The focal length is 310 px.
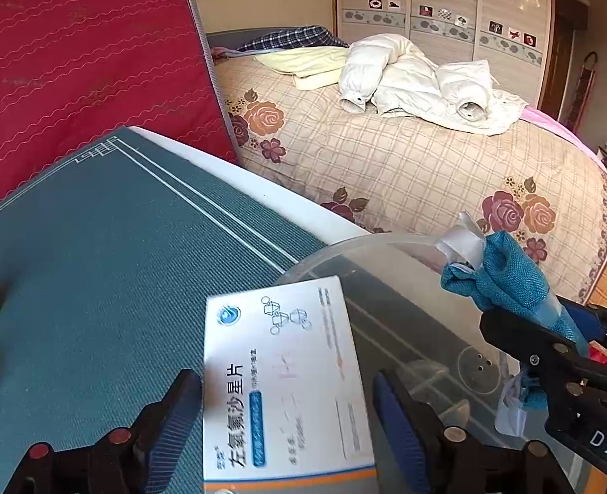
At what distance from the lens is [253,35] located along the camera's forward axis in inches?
53.21

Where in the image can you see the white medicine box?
(287,405)

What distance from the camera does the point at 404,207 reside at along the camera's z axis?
0.82m

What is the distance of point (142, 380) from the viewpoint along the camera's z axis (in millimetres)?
153

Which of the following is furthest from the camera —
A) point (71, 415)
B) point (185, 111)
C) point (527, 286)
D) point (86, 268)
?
point (185, 111)

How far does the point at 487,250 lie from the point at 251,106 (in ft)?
2.87

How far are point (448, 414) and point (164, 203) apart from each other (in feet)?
0.98

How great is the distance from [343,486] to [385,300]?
139 millimetres

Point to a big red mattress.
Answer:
(37, 67)

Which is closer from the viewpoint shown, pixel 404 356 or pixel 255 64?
pixel 404 356

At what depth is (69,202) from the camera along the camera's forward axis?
0.982 ft

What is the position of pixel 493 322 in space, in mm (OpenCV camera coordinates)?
(82, 29, 111)

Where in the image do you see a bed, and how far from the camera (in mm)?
[412,166], 786 mm

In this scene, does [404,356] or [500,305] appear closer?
[500,305]

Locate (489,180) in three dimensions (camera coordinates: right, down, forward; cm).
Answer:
(50.1, -19.5, 71.2)

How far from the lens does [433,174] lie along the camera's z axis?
767 millimetres

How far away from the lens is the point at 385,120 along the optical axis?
79.4cm

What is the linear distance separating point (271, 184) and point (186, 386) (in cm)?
24.9

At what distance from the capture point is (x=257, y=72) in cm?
85.9

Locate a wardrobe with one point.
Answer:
[441,6]

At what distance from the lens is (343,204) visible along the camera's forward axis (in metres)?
0.91
